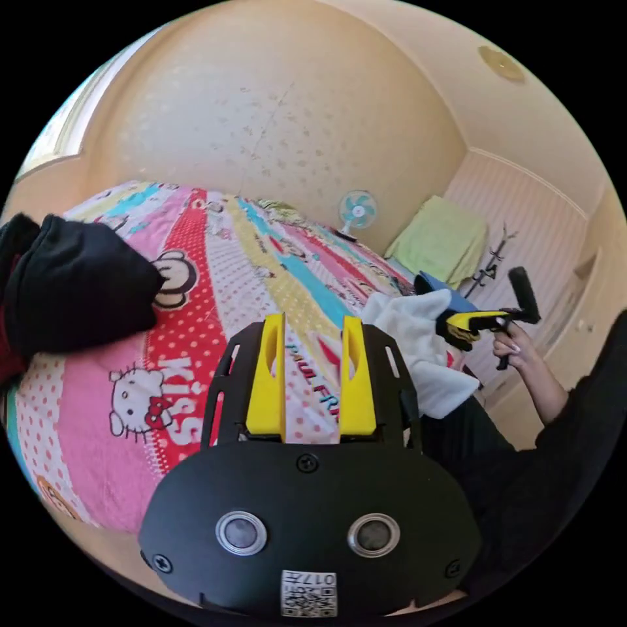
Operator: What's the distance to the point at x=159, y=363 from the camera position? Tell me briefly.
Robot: Relative to the camera, the point at x=159, y=363 sits at a depth of 165 millimeters.
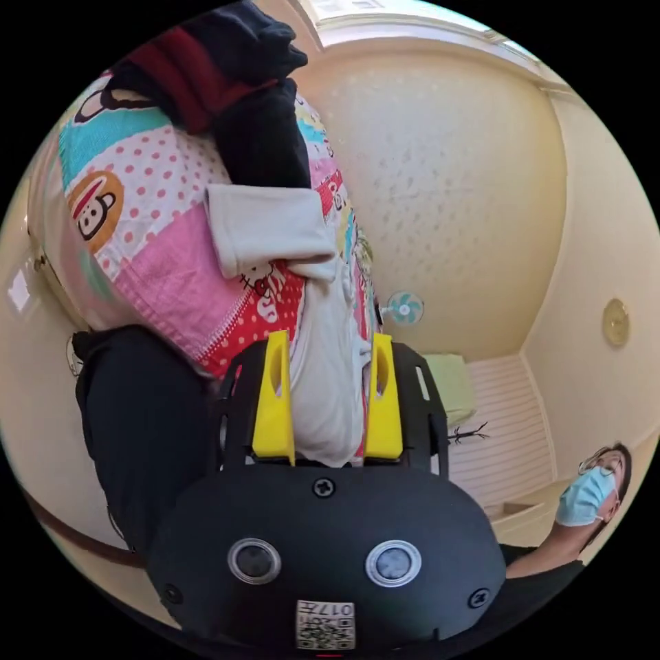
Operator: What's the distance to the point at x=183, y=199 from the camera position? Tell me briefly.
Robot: Relative to the camera, the point at x=183, y=199 sits at a depth of 134 millimeters.
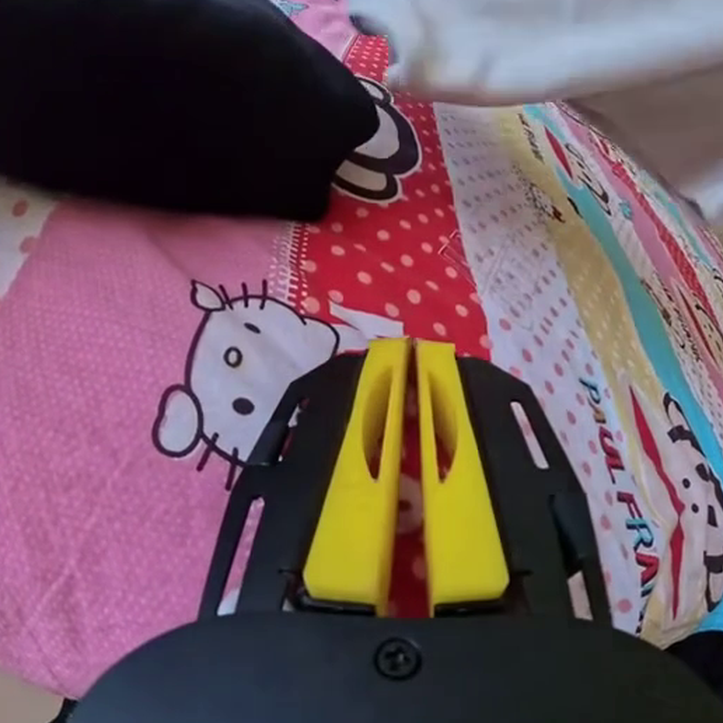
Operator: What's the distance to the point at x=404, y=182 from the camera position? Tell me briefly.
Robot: Relative to the camera, the point at x=404, y=182 sits at a depth of 278 millimeters.
